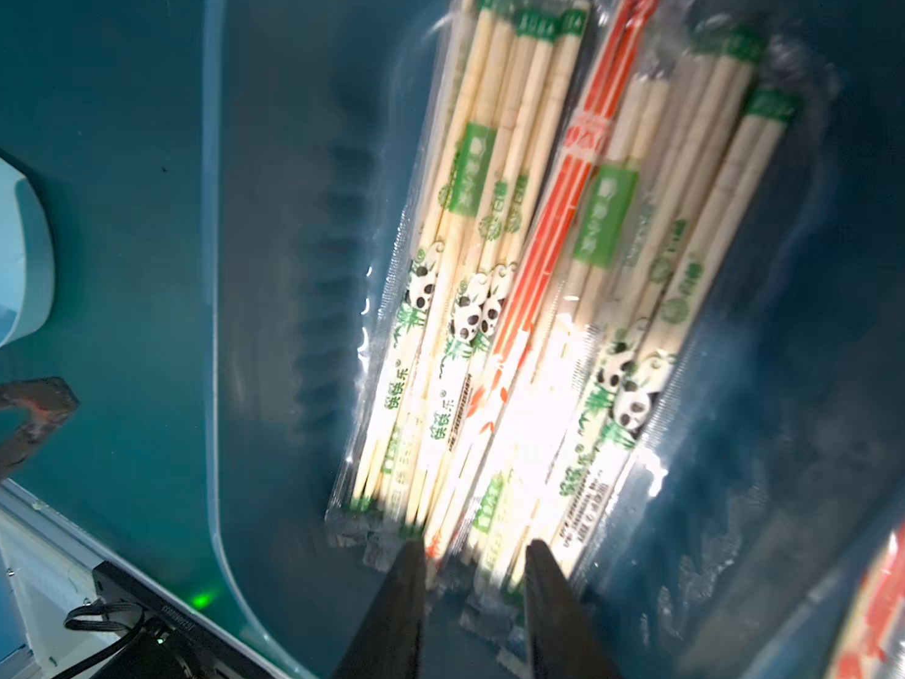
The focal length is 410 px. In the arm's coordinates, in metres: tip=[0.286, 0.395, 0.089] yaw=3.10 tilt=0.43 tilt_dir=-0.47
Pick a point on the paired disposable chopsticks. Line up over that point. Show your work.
Paired disposable chopsticks: at (519, 297)
Going straight down, the gripper lands at: (528, 451)
Error right in the image ≈ -0.006 m
Error up in the image ≈ 0.052 m
Image right, in the arm's axes = (cos(yaw), sin(yaw)) = (cos(3.10), sin(3.10)) = (-0.999, 0.042)
Image up, in the arm's axes = (-sin(yaw), cos(yaw)) = (-0.042, -0.999)
Move = error right × image right + error up × image up = -0.006 × (-0.999, 0.042) + 0.052 × (-0.042, -0.999) = (0.004, -0.052) m
Target = tip + move = (0.286, 0.395) + (0.004, -0.052) = (0.290, 0.343) m
Length of the move = √(0.004² + (-0.052)²) = 0.052 m
Lined up before moving (within 0.02 m)? 0.052 ≥ 0.02, so no
